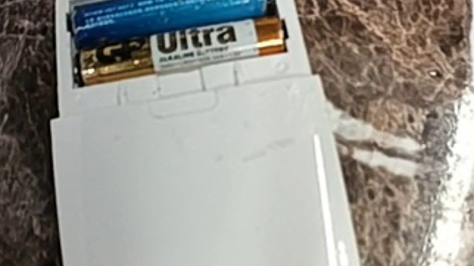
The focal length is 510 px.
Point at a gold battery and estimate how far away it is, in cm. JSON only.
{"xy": [208, 44], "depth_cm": 10.0}
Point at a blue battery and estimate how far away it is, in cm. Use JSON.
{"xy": [165, 9], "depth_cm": 10.3}
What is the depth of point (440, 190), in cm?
10.7
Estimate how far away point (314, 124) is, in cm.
9.4
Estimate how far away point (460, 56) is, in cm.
11.5
